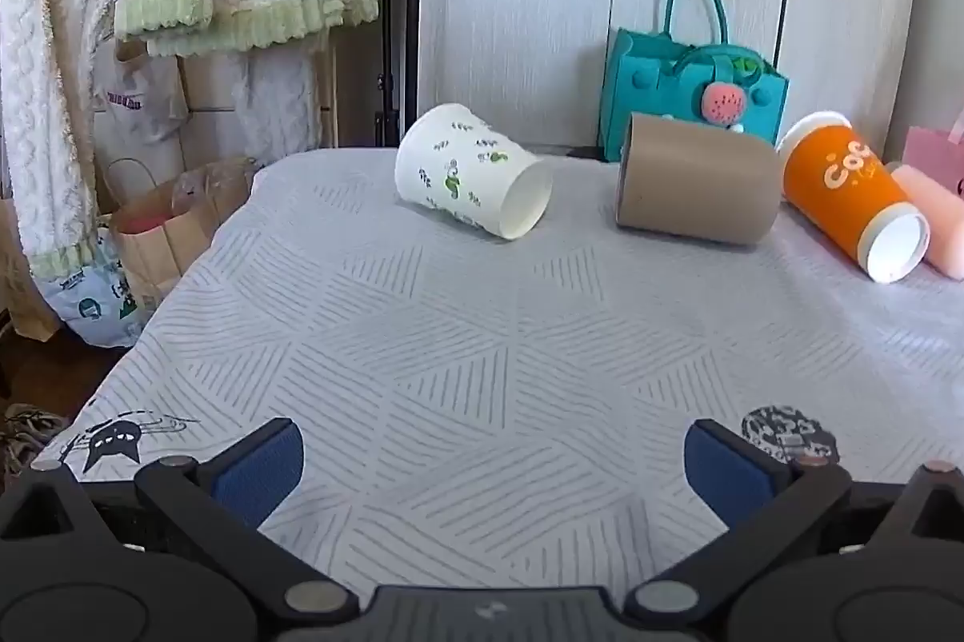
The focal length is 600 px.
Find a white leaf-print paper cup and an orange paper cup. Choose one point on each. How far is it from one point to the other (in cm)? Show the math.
White leaf-print paper cup: pixel (455, 165), depth: about 34.8 cm
Orange paper cup: pixel (838, 182), depth: about 37.6 cm
Difference in the image plane: about 27.3 cm
Depth difference = 37.6 - 34.8 = 2.8 cm
Distance = sqrt(difference in the image plane^2 + depth difference^2) = sqrt(27.3^2 + 2.8^2) = 27.4 cm
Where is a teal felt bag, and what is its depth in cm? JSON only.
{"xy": [655, 74], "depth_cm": 83.5}
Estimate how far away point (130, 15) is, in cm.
51.9
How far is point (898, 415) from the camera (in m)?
0.239
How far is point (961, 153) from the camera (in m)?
0.791
